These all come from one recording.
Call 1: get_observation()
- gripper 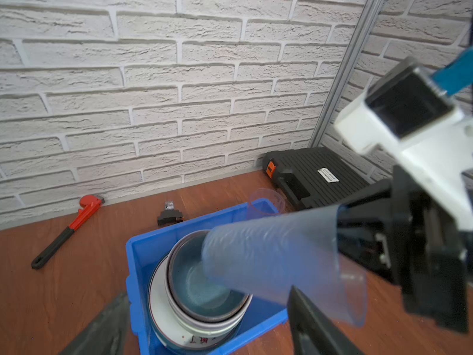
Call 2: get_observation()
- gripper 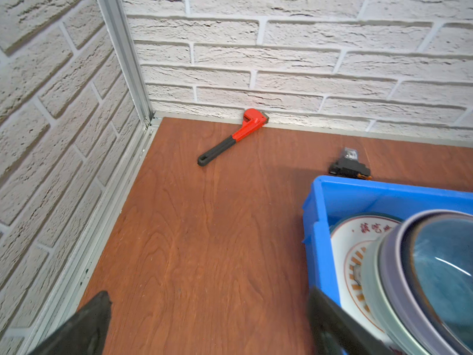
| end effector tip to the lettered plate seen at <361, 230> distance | 34.0 centimeters |
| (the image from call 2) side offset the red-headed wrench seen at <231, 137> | Right by 6.0 centimeters |
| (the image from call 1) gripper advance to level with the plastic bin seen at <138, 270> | 22.6 centimeters |
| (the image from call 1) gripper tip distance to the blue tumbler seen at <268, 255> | 9.1 centimeters |
